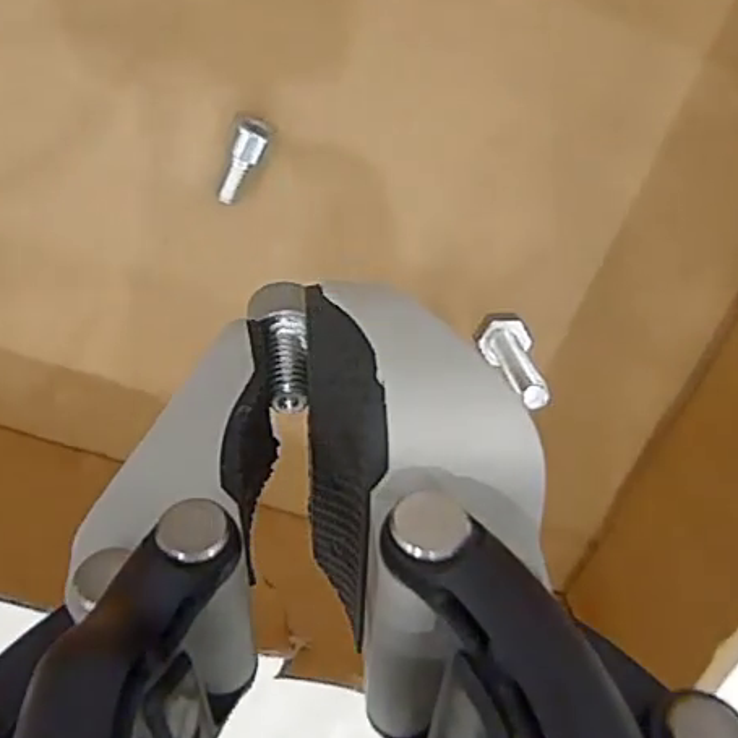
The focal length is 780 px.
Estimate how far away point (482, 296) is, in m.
0.216
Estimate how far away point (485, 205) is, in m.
0.206
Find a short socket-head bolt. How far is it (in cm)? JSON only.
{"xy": [242, 156], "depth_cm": 19.5}
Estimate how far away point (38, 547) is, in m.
0.193
